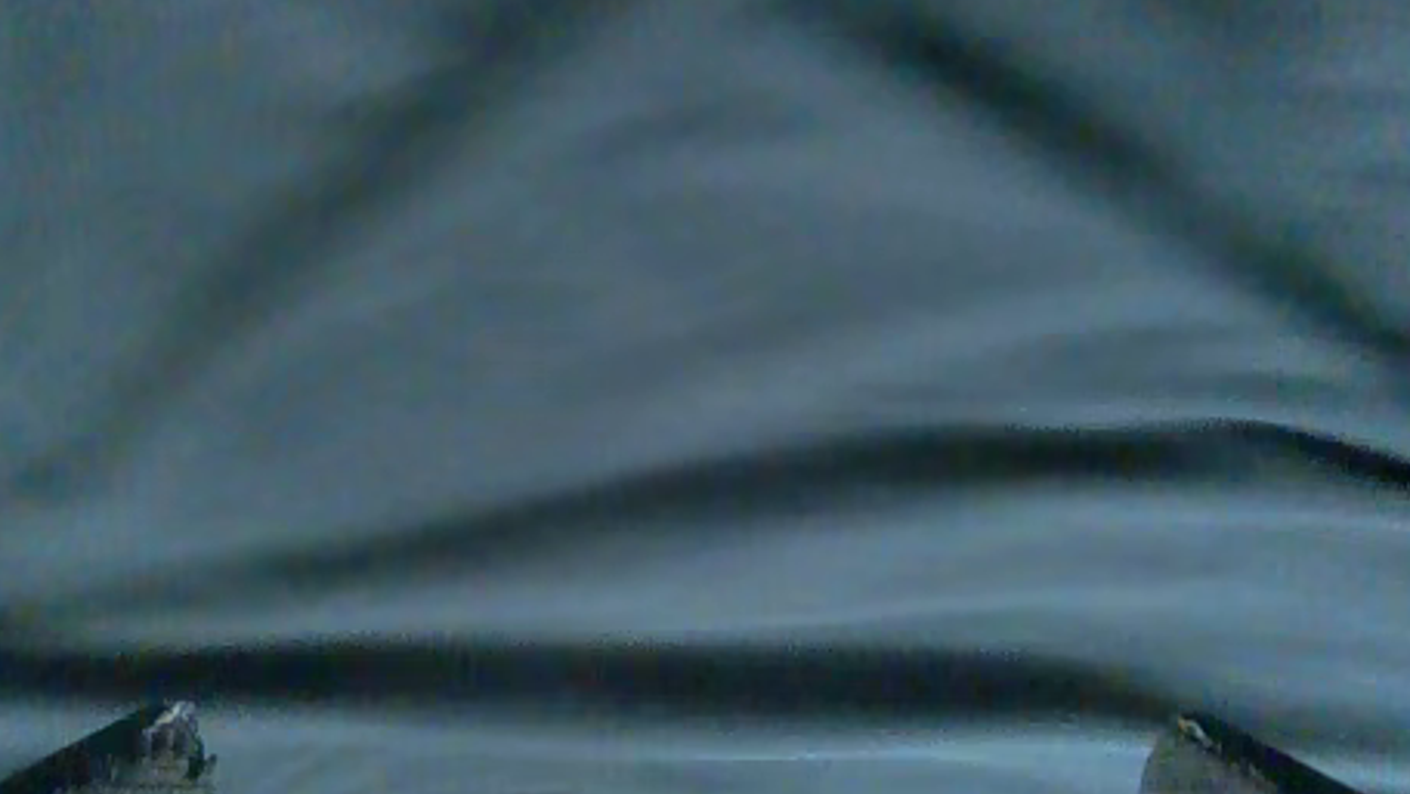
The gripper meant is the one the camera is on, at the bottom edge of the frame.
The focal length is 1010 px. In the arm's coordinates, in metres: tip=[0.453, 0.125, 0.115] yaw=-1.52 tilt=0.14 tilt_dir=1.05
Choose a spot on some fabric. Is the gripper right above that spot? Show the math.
Fabric: pixel (694, 332)
Where the gripper would land: (748, 355)
Offset right in the picture ~ -0.011 m
Offset up in the picture ~ 0.005 m
Picture right, in the arm's axes = (cos(yaw), sin(yaw)) = (cos(-1.52), sin(-1.52)) = (0.051, -0.999)
Picture up, in the arm's axes = (-sin(yaw), cos(yaw)) = (0.999, 0.051)
Move = offset right * picture right + offset up * picture up = -0.011 * (0.051, -0.999) + 0.005 * (0.999, 0.051) = (0.004, 0.011) m
Goal = tip + move = (0.453, 0.125) + (0.004, 0.011) = (0.457, 0.136) m
Length of the move = sqrt(0.004**2 + 0.011**2) = 0.012 m
Lined up (within 0.02 m)? 0.012 < 0.02, so yes
